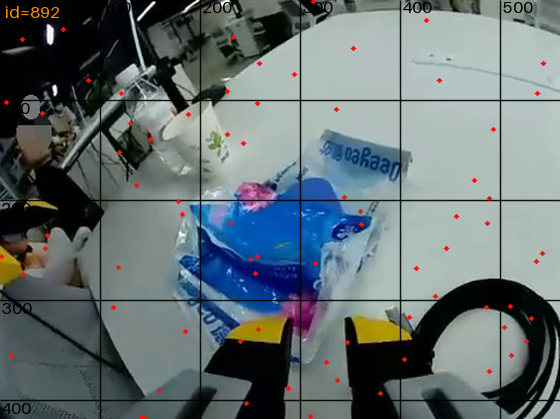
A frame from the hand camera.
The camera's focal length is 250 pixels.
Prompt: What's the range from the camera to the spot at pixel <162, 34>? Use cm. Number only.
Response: 351.2

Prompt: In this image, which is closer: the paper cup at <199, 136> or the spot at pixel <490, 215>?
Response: spot at pixel <490, 215>

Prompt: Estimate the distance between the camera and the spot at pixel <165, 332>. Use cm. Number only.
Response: 19.5

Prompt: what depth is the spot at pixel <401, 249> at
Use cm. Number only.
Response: 16.0

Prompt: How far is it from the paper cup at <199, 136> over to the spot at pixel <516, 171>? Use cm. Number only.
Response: 32.3

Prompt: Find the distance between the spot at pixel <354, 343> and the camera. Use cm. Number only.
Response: 7.6

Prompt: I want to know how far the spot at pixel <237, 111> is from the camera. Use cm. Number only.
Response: 41.4

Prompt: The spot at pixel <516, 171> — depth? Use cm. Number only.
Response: 14.5

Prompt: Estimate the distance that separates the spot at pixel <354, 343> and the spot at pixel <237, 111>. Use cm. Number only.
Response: 41.7

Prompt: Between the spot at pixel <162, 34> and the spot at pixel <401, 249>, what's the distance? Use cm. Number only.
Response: 535.0

